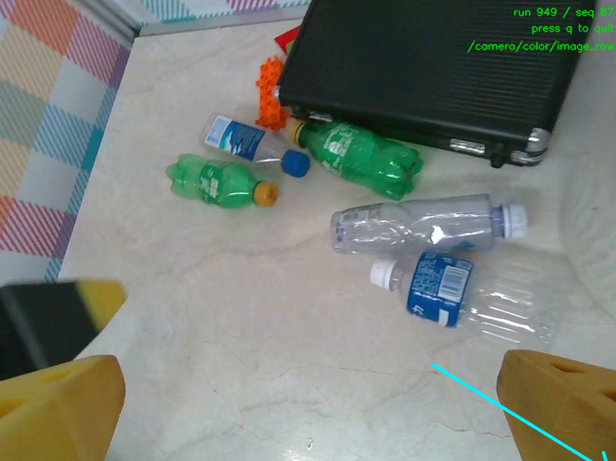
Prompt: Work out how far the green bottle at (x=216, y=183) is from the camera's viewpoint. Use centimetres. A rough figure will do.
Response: 47

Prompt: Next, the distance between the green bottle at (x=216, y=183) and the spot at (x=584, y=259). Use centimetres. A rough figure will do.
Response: 38

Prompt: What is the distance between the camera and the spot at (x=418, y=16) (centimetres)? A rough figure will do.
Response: 39

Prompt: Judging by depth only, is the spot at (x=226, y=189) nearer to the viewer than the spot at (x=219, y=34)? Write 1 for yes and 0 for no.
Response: 1

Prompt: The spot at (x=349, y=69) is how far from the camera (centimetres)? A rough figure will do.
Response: 41

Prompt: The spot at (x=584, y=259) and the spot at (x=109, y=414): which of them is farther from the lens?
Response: spot at (x=584, y=259)

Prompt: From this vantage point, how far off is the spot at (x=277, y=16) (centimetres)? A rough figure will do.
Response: 58

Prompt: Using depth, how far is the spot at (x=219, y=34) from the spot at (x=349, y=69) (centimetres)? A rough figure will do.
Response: 31

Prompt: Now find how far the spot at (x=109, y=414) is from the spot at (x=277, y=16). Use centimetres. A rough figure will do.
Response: 62

